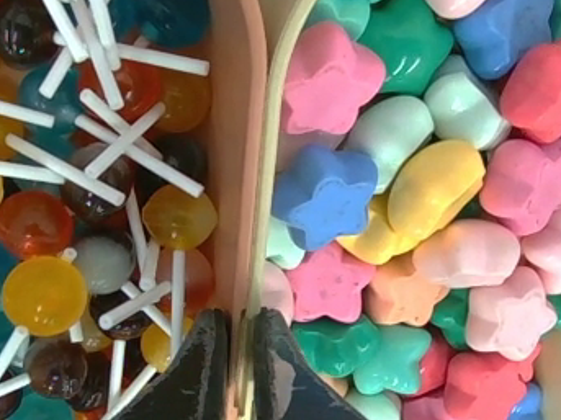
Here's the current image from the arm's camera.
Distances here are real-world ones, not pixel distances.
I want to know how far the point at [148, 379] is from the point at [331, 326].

About 4.8 centimetres

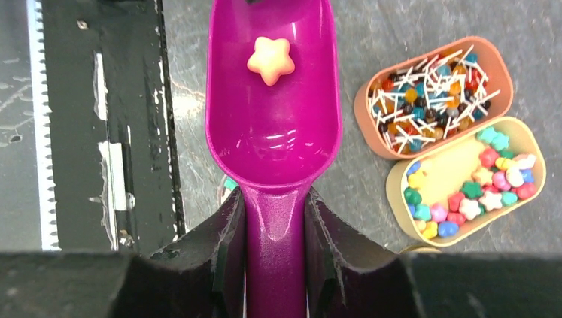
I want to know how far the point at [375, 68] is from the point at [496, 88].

About 15.1 centimetres

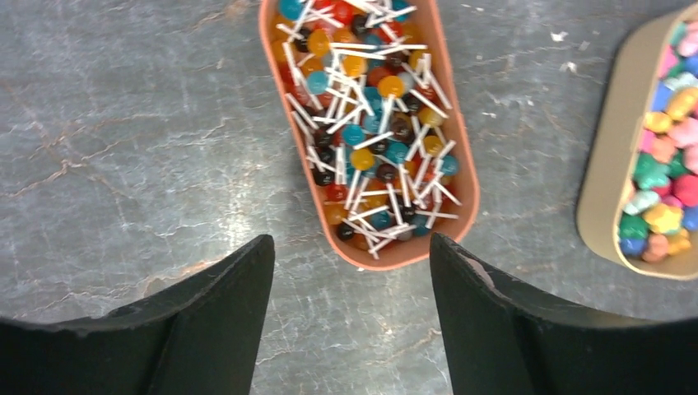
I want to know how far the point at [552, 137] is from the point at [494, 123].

About 5.1 centimetres

